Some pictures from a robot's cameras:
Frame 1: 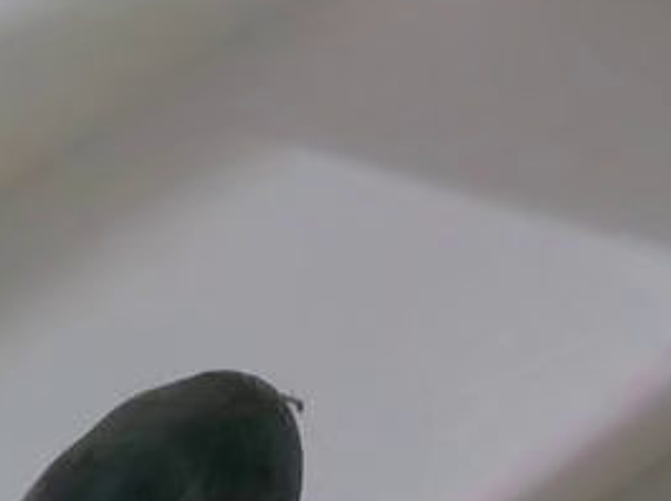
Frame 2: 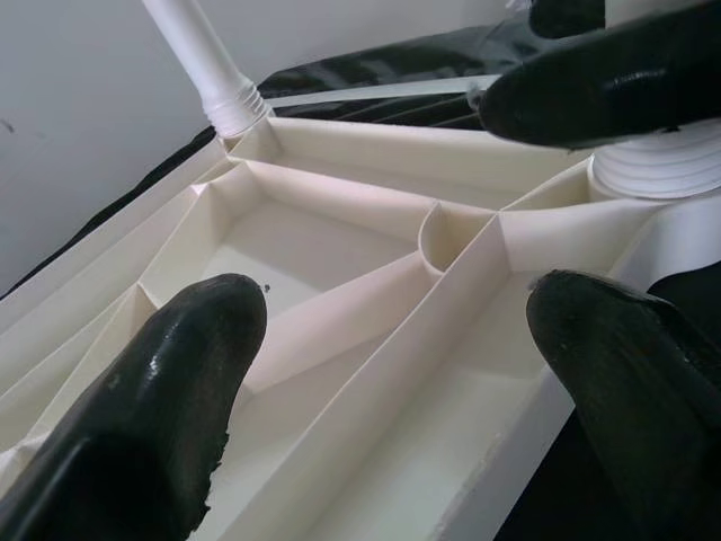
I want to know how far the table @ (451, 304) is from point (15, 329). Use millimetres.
264
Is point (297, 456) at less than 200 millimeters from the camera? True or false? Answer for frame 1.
True
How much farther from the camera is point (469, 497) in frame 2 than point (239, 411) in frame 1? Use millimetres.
25
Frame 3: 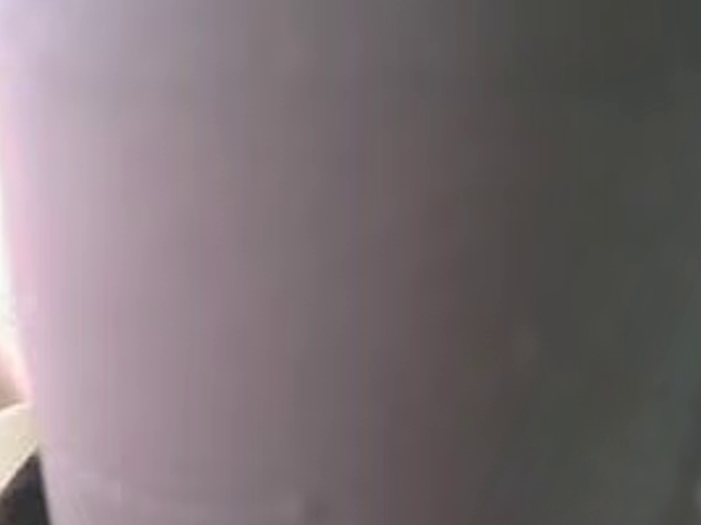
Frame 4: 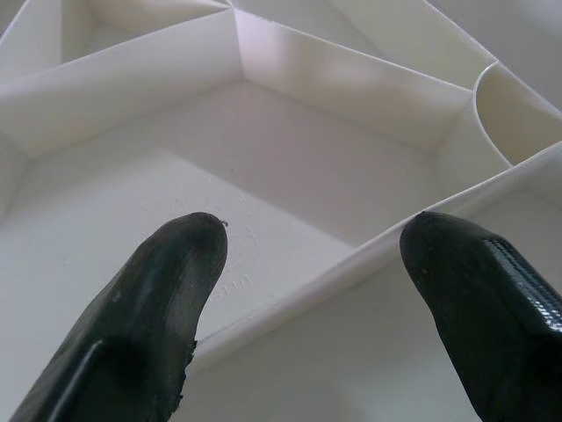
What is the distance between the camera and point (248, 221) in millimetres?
159
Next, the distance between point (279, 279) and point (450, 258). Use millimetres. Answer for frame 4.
73
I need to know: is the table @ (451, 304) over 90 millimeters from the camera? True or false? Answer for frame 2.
True
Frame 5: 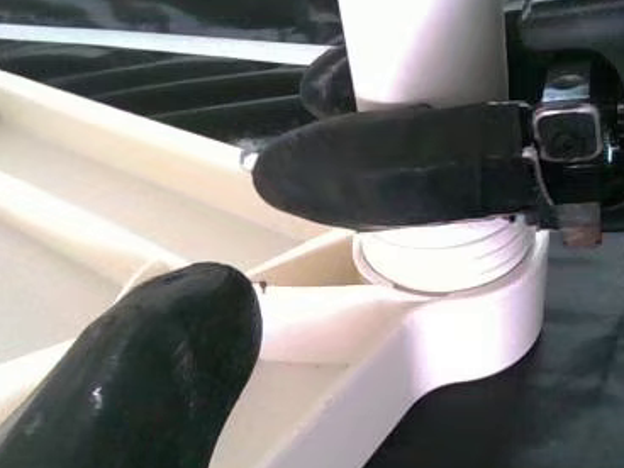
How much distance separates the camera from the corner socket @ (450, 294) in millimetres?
181
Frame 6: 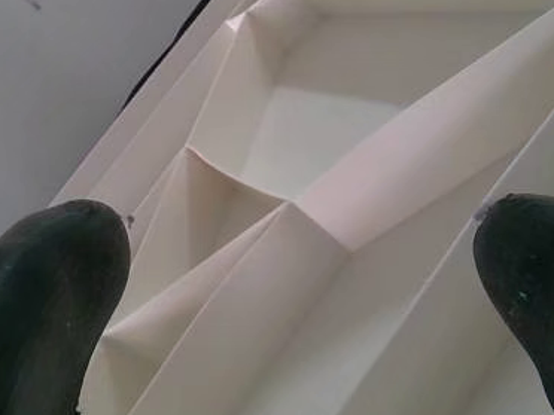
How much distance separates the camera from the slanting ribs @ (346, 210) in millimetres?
187
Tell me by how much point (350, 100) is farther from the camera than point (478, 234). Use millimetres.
153
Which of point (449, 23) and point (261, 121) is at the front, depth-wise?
point (449, 23)
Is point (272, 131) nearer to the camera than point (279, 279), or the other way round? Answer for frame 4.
point (279, 279)
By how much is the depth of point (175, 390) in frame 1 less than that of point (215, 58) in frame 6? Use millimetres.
230
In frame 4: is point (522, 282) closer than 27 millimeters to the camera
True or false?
False
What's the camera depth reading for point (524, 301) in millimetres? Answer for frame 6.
90
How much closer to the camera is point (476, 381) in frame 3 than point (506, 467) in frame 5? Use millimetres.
120
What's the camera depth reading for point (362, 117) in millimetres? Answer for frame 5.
152
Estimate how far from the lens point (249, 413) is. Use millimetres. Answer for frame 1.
90
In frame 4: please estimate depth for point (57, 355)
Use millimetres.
59
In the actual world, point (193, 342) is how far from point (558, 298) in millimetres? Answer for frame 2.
69
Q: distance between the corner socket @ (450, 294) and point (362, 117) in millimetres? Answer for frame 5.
57
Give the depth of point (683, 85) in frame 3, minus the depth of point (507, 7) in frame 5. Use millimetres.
-115
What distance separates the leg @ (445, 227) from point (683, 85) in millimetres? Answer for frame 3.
11
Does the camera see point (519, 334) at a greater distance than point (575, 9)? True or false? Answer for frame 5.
True
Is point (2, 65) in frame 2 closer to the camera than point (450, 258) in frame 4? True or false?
False
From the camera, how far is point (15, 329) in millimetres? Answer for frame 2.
272
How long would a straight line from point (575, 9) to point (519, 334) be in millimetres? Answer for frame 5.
97
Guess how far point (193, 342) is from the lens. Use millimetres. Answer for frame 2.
71
